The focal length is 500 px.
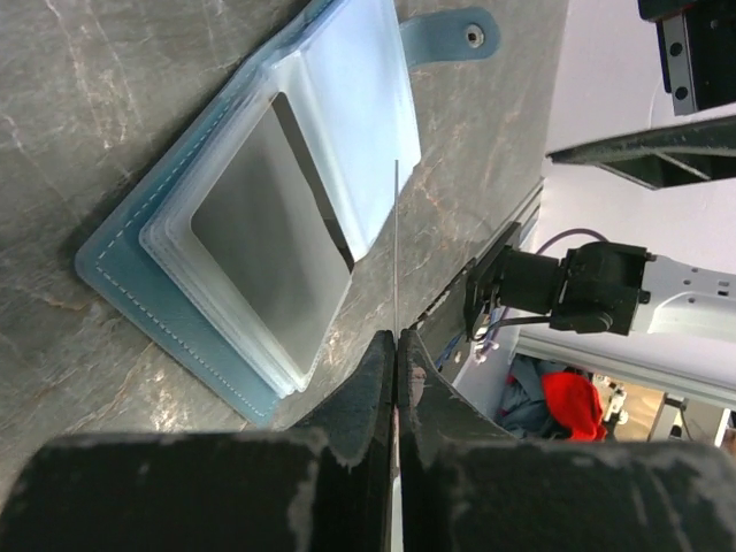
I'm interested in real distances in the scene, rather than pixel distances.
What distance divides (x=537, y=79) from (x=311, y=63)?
479 millimetres

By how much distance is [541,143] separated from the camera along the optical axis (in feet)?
2.184

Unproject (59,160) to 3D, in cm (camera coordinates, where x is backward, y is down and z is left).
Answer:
(-10.5, -2.4, 6.3)

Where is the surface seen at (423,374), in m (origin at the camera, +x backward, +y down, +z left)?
(-0.103, 0.020, -0.012)

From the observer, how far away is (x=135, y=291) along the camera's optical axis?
122 millimetres

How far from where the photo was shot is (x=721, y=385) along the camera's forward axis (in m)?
0.754

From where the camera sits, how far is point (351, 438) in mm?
73

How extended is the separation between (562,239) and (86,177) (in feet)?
2.582

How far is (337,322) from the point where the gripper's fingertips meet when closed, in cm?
8.9

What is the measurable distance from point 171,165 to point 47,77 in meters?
0.030

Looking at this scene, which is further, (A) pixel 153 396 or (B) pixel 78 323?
(A) pixel 153 396

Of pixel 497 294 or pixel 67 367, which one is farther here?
pixel 497 294

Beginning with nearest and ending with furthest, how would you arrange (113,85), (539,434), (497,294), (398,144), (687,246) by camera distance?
1. (113,85)
2. (398,144)
3. (497,294)
4. (687,246)
5. (539,434)

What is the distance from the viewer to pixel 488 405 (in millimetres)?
738

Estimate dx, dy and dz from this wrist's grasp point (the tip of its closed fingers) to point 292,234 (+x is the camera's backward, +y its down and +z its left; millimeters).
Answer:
(-14, -33, 33)

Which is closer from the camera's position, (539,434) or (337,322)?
(337,322)

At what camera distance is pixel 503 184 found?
50.2 centimetres

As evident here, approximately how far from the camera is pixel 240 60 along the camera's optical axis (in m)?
0.143

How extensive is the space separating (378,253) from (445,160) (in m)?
0.102

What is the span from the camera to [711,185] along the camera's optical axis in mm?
664

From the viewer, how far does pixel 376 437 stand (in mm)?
74

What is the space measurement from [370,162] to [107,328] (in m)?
0.118

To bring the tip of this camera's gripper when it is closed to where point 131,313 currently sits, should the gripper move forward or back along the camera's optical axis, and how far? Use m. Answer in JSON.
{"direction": "back", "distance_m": 0.025}

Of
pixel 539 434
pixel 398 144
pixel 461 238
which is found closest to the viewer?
pixel 398 144

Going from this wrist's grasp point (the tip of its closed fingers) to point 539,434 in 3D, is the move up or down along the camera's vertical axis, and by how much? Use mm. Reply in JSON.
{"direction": "down", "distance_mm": 248}

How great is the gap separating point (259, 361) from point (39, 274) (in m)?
0.071

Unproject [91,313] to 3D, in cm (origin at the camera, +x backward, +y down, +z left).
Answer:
(-12.0, 0.9, 6.4)
